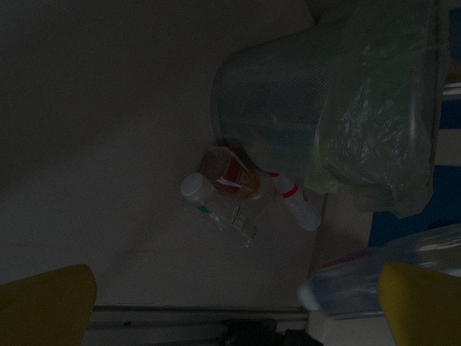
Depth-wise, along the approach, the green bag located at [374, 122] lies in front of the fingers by 19.2 centimeters.
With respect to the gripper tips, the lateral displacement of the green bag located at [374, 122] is 13.3 centimeters to the right.
